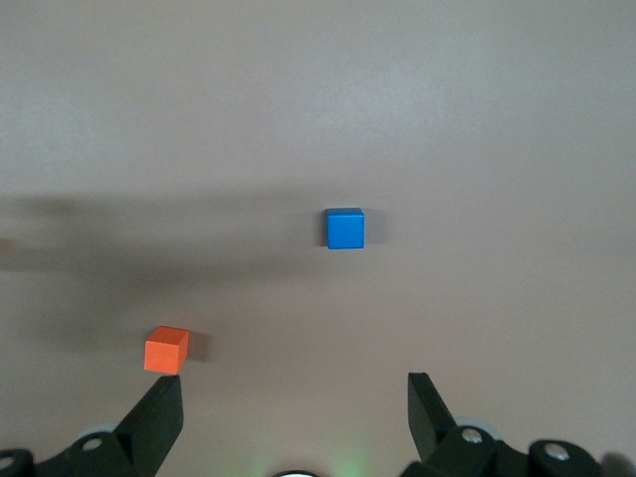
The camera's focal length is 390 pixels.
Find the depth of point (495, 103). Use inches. 20.7 in
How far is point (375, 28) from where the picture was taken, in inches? 19.8 in
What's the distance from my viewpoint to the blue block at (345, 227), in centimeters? 52.1 cm
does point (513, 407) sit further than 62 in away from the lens nope
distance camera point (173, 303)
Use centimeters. 59.8 cm
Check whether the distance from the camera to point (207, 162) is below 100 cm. yep
